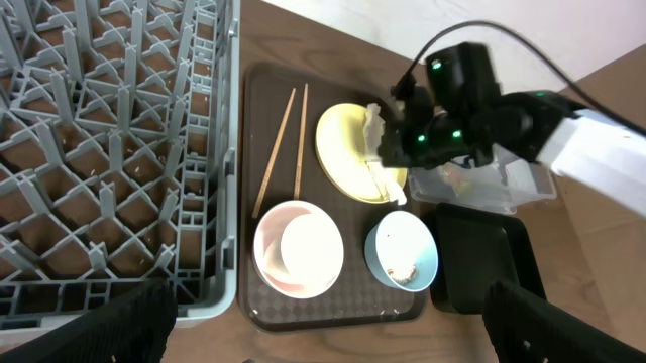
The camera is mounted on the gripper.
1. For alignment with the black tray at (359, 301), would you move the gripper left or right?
right
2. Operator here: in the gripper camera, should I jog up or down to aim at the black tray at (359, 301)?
down
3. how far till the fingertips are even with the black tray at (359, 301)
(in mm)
272
